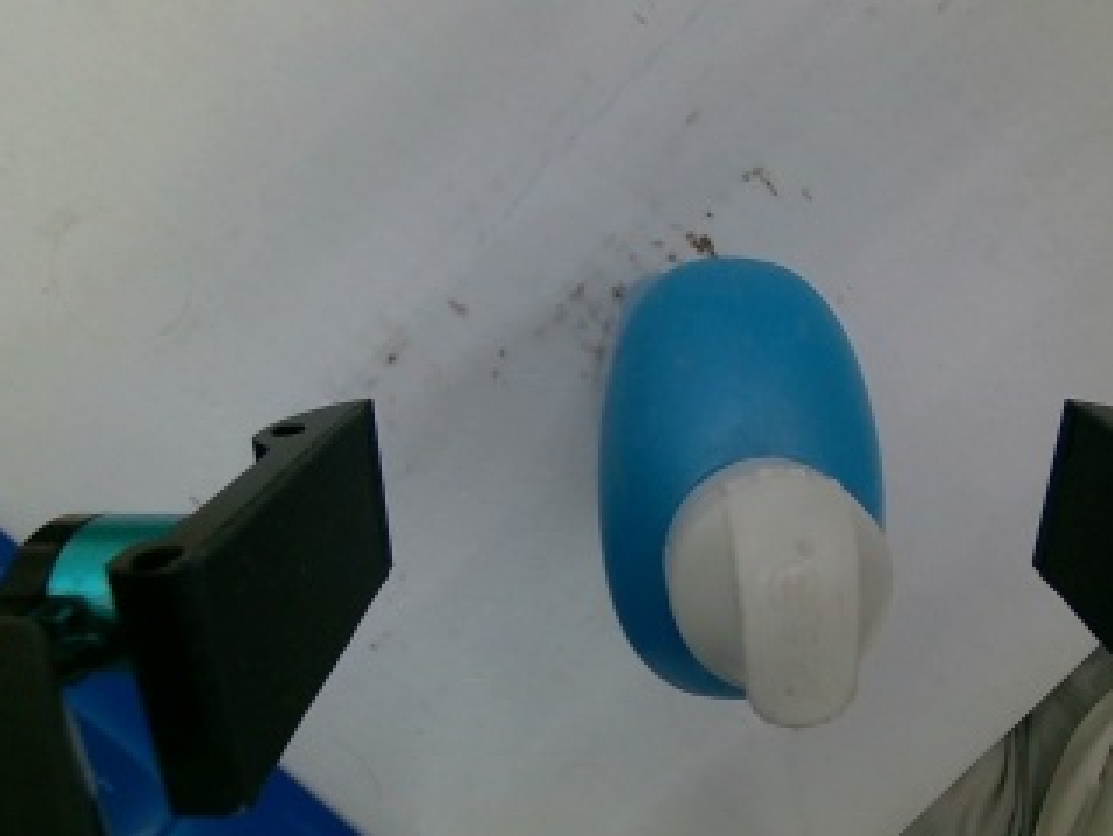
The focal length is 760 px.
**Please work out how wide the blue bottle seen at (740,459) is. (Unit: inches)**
Looks like 1.9 inches.

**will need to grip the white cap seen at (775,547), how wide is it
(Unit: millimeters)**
It's about 31 millimeters across.

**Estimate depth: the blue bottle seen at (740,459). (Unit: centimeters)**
About 11.7 centimeters.

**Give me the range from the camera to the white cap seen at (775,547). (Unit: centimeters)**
9.9 centimeters or so.

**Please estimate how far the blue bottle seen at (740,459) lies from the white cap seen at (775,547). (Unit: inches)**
0.8 inches or so.

